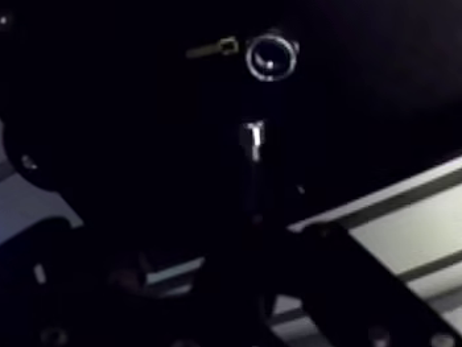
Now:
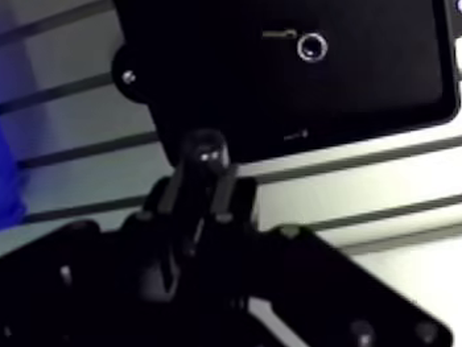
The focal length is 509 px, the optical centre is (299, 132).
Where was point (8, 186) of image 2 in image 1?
out of view
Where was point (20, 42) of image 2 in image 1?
out of view
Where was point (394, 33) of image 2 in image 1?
out of view
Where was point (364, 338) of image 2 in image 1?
on the gripper
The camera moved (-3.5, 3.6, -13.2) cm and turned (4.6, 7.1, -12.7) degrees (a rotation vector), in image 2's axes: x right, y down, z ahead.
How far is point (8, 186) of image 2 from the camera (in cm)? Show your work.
Match in image 1: out of view, so can't triangulate
Depth ≈ 34.8 cm
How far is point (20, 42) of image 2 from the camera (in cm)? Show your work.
Match in image 1: out of view, so can't triangulate
Depth ≈ 32.0 cm
